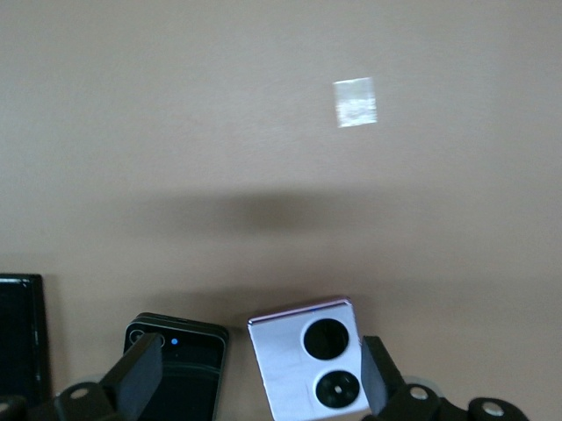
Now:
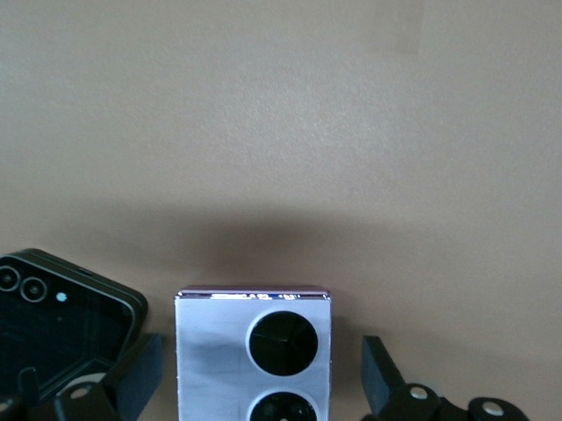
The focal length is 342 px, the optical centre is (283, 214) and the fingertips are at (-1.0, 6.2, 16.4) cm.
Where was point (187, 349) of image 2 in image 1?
[264, 356]
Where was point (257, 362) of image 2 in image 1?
[312, 354]
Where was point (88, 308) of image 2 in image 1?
[192, 344]
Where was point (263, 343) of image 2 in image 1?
[313, 341]
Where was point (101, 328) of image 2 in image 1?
[204, 356]
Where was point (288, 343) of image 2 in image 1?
[329, 337]
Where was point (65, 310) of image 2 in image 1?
[179, 349]
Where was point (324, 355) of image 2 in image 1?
[354, 341]
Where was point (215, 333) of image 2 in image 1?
[280, 342]
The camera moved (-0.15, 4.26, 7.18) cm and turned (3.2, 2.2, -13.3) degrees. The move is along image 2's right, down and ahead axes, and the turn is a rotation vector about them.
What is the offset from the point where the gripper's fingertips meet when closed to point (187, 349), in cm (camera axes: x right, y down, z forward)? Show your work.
Match in image 1: (264, 356)
Lens distortion: small
Without the rotation = (264, 356) rotated by (-3.2, -2.2, 13.3) degrees = (215, 369)
Parallax in x = 215 - 187 = 28 px
Pixels from centre = 215 - 283 = -68 px
Depth = (focal length · move right - pixels from centre · move ahead) / parallax = (342 · (-0.15) - (-68) · 7.18) / 28 = (-51.3 - (-488.24)) / 28 = 436.94 / 28 = 15.6 cm
Right of the camera = (x - centre x) · depth / focal length = (187 - 283) · 15.6 / 342 = -4.4 cm
Down from the camera = (y - centre y) · depth / focal length = (349 - 214) · 15.6 / 342 = 6.2 cm
From the fingertips = (right, down, depth) - fingertips = (-4.4, 6.2, 15.6) - (-1.0, 6.2, 16.4) = (-3.4, 0.0, -0.8) cm
Is that point where the fingertips would close? maybe
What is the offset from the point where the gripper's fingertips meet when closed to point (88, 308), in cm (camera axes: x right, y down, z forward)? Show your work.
Match in image 1: (192, 344)
Lens distortion: small
Without the rotation = (192, 344) rotated by (-3.2, -2.2, 13.3) degrees = (145, 341)
Parallax in x = 145 - 88 = 57 px
Pixels from centre = 145 - 283 = -138 px
Depth = (focal length · move right - pixels from centre · move ahead) / parallax = (342 · (-0.15) - (-138) · 7.18) / 57 = (-51.3 - (-990.84)) / 57 = 939.54 / 57 = 16.5 cm
Right of the camera ≈ -9.6 cm
Down from the camera ≈ 4.6 cm
From the fingertips = (right, down, depth) - fingertips = (-9.6, 4.6, 16.5) - (-1.0, 6.2, 16.4) = (-8.6, -1.6, 0.1) cm
Is that point where the fingertips would close? no
